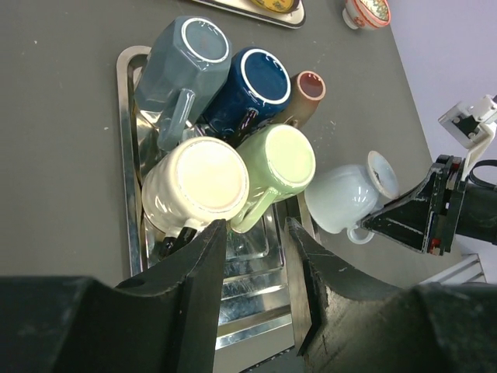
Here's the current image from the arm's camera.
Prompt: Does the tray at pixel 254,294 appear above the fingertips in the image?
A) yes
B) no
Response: B

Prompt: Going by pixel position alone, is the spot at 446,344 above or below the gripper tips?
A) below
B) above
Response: A

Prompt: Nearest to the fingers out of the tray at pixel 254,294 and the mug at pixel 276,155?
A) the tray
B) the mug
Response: B

